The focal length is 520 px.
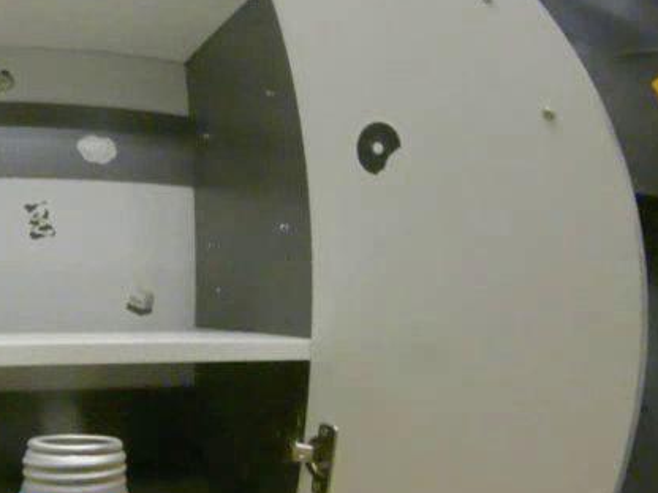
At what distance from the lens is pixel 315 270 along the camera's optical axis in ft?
1.291

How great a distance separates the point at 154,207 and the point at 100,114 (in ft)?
0.511

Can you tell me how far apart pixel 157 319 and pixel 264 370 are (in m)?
0.232

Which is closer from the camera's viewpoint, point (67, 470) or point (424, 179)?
point (67, 470)

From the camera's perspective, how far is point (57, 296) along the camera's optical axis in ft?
1.695

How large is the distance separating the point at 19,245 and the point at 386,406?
44.4cm

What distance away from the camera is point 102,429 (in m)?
0.474

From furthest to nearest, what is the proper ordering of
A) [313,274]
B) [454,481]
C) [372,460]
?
1. [313,274]
2. [372,460]
3. [454,481]

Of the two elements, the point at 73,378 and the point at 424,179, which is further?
the point at 73,378

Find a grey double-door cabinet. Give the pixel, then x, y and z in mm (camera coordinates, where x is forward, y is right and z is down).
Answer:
(3, 351), at (237, -183, 64)

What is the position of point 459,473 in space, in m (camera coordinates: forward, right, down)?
(0.254, 0.084, 0.128)

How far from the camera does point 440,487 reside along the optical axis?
0.260 meters

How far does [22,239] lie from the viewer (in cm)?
50.1

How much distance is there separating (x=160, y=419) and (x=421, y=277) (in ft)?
1.263

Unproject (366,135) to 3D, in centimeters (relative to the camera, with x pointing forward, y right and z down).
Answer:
(36.0, 3.3, -9.0)

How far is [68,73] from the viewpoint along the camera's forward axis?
0.571 metres

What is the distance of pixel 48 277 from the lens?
0.513 metres

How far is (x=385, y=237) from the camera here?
338 mm
